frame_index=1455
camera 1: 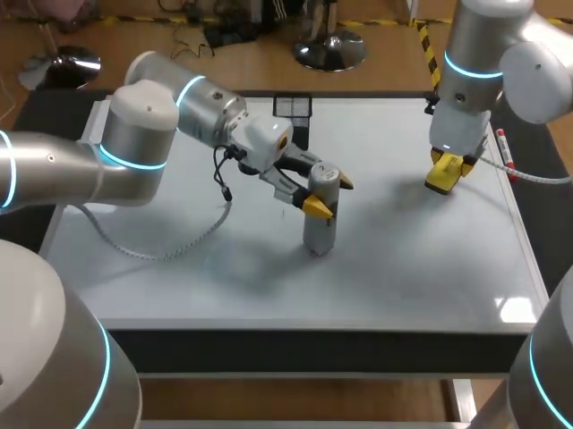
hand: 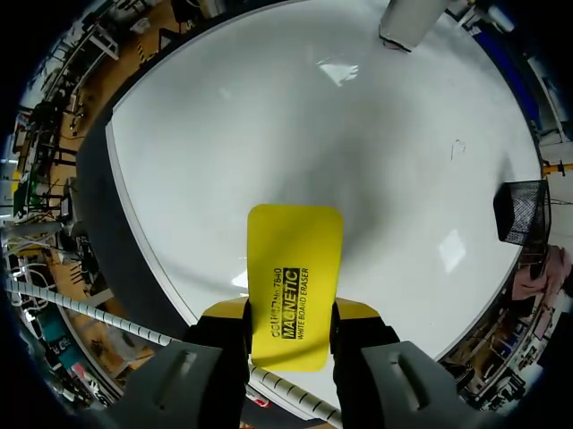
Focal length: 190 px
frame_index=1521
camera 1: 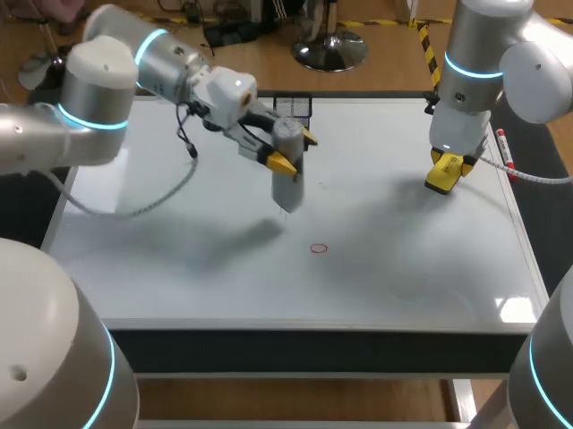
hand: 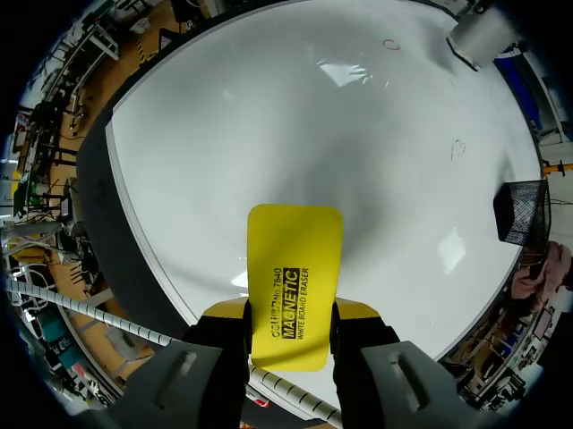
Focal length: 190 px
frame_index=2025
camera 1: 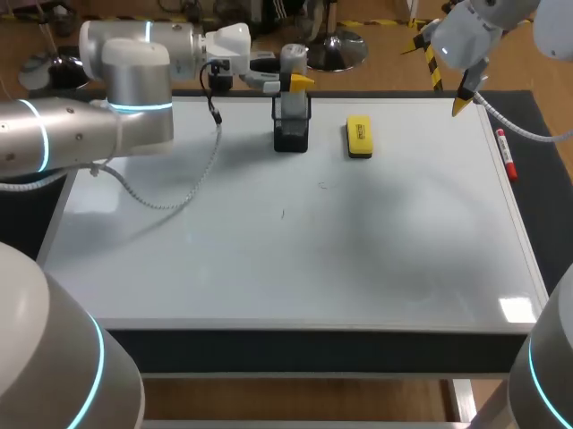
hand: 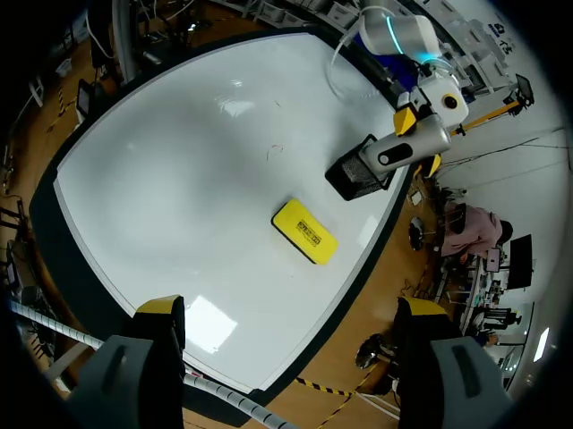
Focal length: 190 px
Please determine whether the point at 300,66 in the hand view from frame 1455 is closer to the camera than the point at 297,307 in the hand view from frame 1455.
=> No
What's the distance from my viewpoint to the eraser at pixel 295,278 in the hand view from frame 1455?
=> 88 millimeters
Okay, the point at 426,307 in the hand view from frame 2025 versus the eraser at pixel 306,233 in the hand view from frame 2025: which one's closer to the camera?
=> The point at 426,307 in the hand view from frame 2025
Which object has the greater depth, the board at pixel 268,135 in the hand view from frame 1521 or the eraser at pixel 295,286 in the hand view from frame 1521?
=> The board
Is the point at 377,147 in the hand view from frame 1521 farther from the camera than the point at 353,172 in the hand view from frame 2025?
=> No
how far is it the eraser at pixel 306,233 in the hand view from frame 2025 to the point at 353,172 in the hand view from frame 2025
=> 127 millimeters
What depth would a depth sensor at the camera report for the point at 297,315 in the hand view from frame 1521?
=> 87 millimeters
